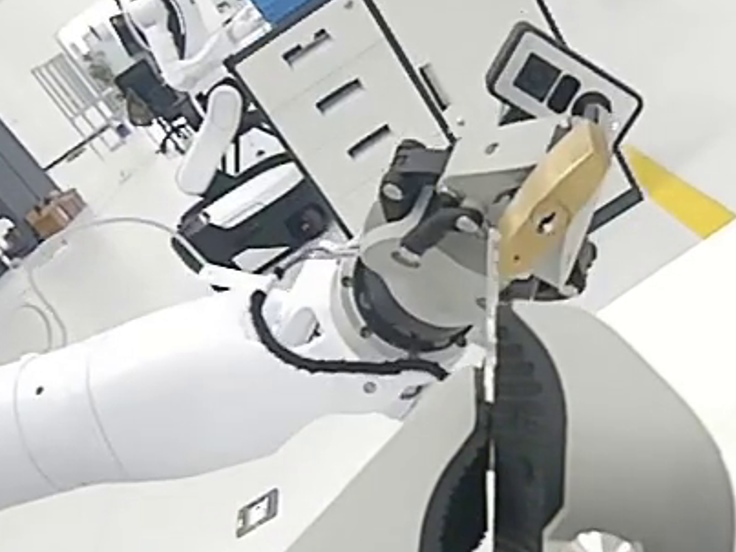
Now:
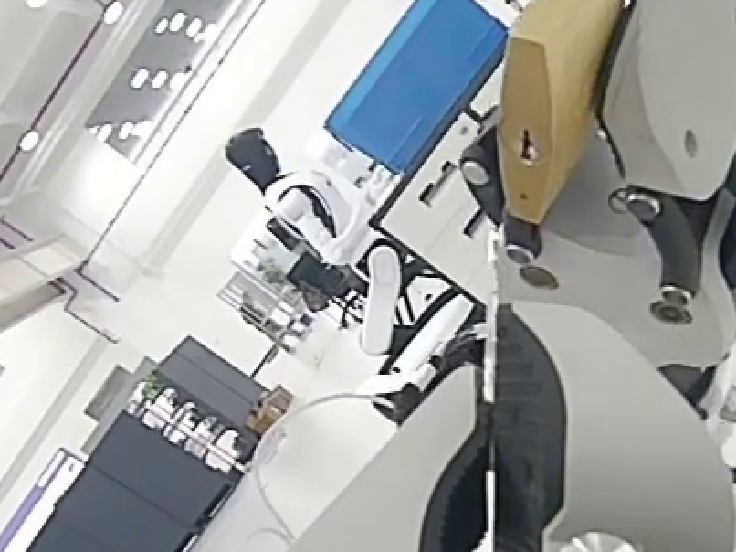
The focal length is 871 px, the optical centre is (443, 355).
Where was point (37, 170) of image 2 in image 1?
out of view
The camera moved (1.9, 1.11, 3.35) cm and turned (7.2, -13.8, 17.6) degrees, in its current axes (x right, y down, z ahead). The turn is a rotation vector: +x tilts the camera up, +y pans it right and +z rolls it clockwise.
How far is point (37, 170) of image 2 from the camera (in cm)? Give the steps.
In image 1: out of view, so can't triangulate
Estimated depth ≈ 726.8 cm
